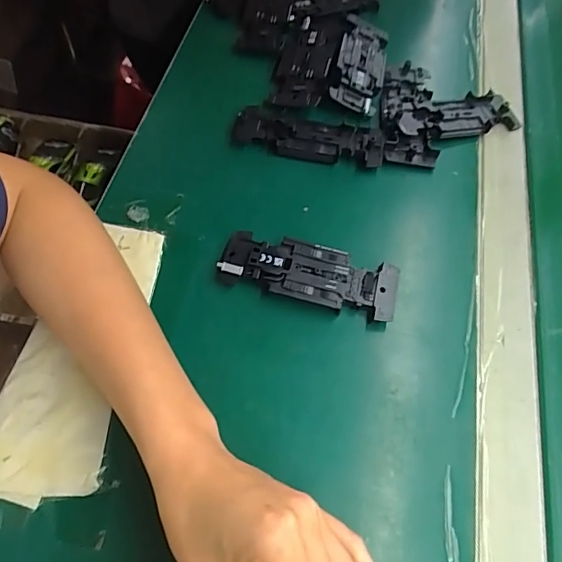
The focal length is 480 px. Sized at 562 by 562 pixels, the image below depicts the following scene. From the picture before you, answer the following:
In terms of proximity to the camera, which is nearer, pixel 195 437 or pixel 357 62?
pixel 195 437

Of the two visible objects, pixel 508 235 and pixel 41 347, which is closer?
pixel 41 347

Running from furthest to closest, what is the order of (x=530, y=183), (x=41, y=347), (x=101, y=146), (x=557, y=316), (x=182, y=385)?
(x=101, y=146), (x=530, y=183), (x=557, y=316), (x=41, y=347), (x=182, y=385)

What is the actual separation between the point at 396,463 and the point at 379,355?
0.229 feet

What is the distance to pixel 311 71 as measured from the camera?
0.435 m

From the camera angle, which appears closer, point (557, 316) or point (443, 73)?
point (557, 316)

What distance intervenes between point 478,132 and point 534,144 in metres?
0.054

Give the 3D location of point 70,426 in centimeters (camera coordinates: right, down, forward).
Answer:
(-12.8, 8.8, 29.3)

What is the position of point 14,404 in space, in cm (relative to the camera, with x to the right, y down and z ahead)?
(-16.3, 7.6, 29.6)

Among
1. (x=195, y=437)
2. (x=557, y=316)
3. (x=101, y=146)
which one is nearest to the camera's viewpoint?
(x=195, y=437)

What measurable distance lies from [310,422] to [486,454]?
11.3 cm

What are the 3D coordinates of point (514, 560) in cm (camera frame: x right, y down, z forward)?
(13.5, 16.2, 27.9)

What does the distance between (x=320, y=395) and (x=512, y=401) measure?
0.418 feet

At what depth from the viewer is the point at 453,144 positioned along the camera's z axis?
0.427 metres

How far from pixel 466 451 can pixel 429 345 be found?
0.236 feet

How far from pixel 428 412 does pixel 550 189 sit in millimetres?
233

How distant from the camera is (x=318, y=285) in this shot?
342mm

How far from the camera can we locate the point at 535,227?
394 mm

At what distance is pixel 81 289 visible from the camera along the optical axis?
27.4 cm

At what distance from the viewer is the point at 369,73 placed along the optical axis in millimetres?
443

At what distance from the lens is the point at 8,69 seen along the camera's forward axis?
1.134 metres

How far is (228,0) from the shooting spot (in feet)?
1.637

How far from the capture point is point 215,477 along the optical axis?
0.758ft
